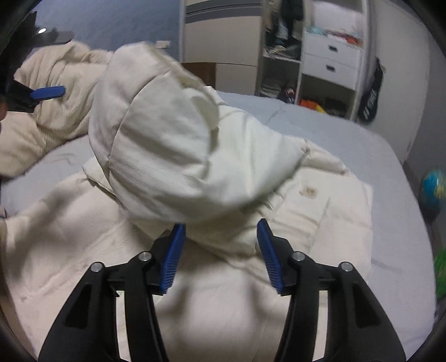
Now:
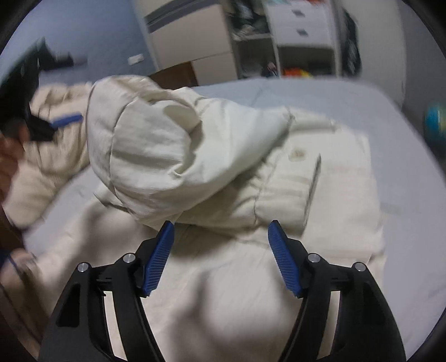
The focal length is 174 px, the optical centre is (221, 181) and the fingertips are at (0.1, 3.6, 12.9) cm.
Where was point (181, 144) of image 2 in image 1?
[206, 144]
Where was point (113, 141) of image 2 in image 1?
[126, 114]
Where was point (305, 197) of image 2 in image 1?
[311, 239]
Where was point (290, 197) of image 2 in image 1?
[297, 235]
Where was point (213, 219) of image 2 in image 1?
[210, 237]
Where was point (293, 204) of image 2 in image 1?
[298, 244]
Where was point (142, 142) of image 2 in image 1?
[163, 125]
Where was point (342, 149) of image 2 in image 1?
[348, 196]
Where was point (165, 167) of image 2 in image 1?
[183, 165]
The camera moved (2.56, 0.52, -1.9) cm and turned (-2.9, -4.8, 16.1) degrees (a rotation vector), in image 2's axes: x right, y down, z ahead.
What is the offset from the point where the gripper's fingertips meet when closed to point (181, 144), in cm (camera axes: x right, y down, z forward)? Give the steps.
In image 1: (206, 144)
Lens distortion: small
Without the rotation = (206, 144) rotated by (2.9, 4.8, -16.1) degrees = (209, 139)
Shift in x = 209 - 181 = 28 px
Pixels from centre = 209 - 221 = -12 px
Depth = (focal length × move right - pixels from centre × move ahead) / shift = (174 × 2.56 - (-12) × (-1.9)) / 28 = (445.44 - 22.8) / 28 = 422.64 / 28 = 15.1 cm
Right of the camera ≈ -3.6 cm
Down from the camera ≈ -3.3 cm
From the fingertips = (right, down, depth) - fingertips = (-3.6, -3.3, 15.1) - (0.1, 3.6, 12.9) = (-3.7, -6.9, 2.2) cm
Would closing now pinch that exact spot? no
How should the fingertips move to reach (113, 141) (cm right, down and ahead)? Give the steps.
In image 1: (126, 114)
Lens distortion: too large to triangulate
Depth by eye ≈ 12.8 cm
Right of the camera ≈ -9.5 cm
Down from the camera ≈ -3.5 cm
From the fingertips = (right, down, depth) - fingertips = (-9.5, -3.5, 12.8) - (0.1, 3.6, 12.9) = (-9.6, -7.1, -0.1) cm
Would closing now pinch that exact spot? no
